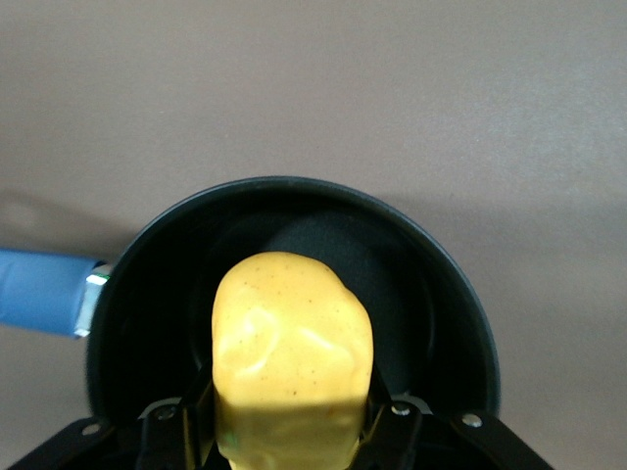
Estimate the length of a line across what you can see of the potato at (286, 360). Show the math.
Physical span ≈ 4.9 cm
Opposite edges: (213, 360), (372, 360)
Apparent span = 372 − 213 = 159 px
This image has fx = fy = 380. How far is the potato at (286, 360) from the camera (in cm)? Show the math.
Distance = focal length × physical span / apparent span = 380 × 4.9 / 159 = 11.7 cm
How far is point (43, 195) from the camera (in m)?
0.24
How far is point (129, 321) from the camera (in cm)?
17.0
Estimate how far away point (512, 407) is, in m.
0.22
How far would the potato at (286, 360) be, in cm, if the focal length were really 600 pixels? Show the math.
Distance = focal length × physical span / apparent span = 600 × 4.9 / 159 = 18.5 cm
